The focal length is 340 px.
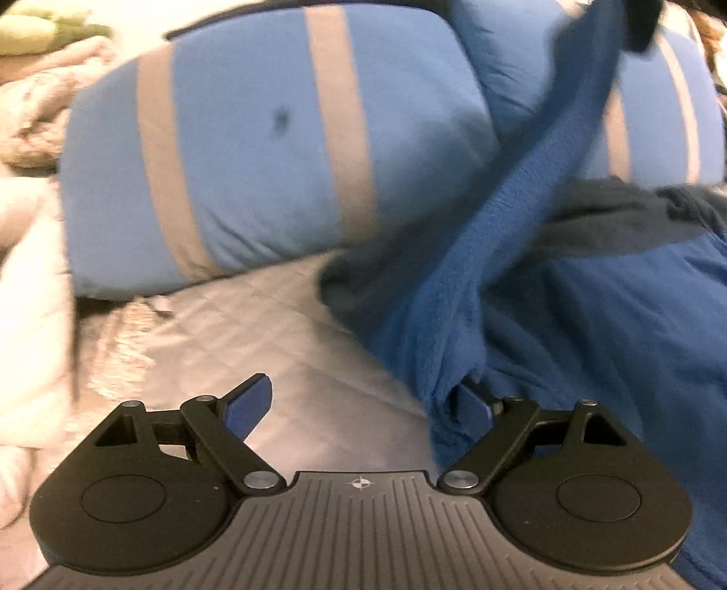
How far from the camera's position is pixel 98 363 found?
293 mm

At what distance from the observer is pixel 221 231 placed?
347mm

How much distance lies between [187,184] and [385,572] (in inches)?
14.79

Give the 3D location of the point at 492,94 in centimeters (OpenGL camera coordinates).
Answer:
(16.6, 26.5, -34.0)

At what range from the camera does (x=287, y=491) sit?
57mm

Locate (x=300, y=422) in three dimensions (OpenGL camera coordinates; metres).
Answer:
(-0.042, -0.083, -0.221)

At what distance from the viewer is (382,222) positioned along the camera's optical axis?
14.93 inches

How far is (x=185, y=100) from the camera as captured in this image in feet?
0.93

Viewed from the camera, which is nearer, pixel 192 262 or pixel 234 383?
pixel 234 383

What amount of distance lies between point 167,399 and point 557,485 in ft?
0.97

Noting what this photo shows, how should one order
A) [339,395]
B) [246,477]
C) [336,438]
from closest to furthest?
1. [246,477]
2. [336,438]
3. [339,395]

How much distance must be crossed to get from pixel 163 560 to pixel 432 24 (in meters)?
0.51

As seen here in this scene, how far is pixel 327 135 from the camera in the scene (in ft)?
1.05

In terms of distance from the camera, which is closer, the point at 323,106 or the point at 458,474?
the point at 458,474

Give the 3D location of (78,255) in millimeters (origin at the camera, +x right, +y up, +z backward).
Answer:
(-347, 59, -301)

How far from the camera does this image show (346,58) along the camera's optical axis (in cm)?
30.1

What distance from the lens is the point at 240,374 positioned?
10.57 inches

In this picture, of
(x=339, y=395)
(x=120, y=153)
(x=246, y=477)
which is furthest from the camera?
(x=120, y=153)

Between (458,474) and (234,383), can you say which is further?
(234,383)

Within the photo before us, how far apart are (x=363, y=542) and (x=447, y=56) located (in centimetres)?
46.0

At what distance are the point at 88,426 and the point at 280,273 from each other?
26.7 cm

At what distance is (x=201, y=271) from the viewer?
378mm

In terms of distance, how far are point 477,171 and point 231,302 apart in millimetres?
319
